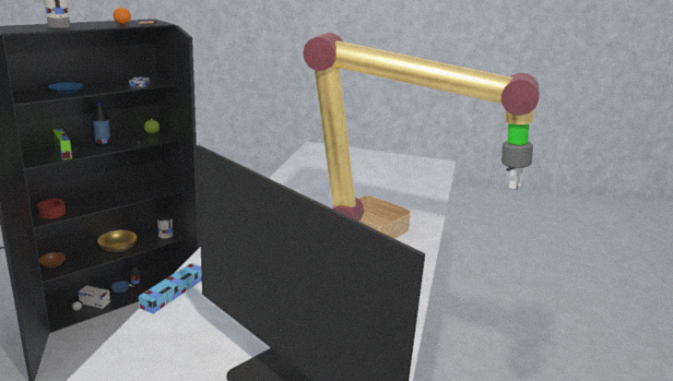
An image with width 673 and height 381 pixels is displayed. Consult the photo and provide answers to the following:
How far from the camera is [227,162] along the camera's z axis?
1.21 metres

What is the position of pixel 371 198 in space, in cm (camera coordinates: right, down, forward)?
(12.1, 2.9, 206.6)

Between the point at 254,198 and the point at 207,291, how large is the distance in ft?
1.18

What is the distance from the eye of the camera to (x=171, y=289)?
1.51 meters

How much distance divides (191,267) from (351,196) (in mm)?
489

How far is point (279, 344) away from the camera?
1226 millimetres

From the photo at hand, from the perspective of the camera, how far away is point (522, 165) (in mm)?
1483

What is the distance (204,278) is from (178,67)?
62.25 inches

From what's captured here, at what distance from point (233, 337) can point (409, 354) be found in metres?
0.58

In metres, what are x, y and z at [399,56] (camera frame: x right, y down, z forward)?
(0.161, -0.341, 1.500)

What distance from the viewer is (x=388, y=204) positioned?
202.3cm

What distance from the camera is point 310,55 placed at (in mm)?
1531

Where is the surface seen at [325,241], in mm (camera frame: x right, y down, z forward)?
(-19, 89, 1036)

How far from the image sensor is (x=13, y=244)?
223.9cm

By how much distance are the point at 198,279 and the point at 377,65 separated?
0.75 m

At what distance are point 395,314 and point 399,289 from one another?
1.93 inches

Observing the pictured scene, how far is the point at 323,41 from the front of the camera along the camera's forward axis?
150.7 centimetres

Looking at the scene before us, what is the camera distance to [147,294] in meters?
1.48
